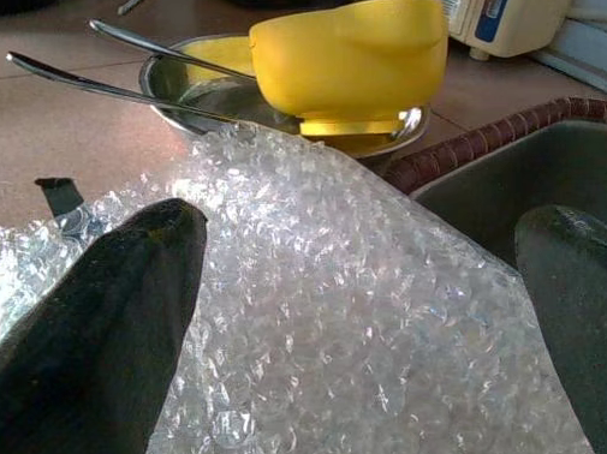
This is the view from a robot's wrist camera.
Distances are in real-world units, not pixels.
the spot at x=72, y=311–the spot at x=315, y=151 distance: 14.4 centimeters
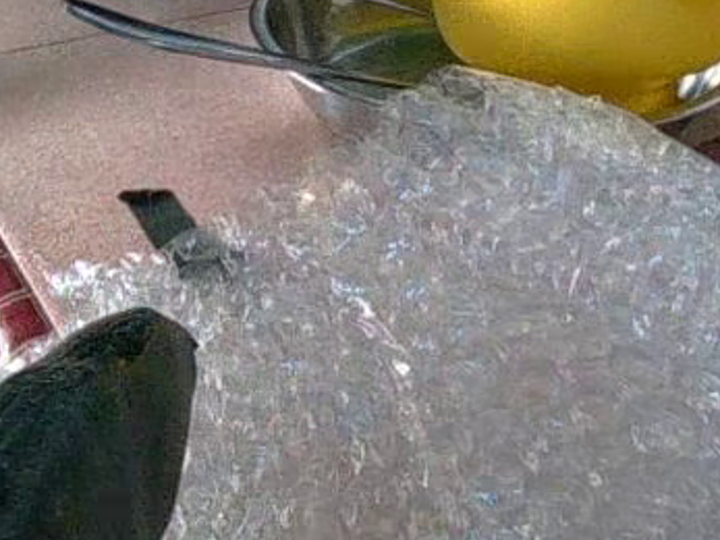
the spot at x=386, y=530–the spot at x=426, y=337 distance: 4.2 centimeters
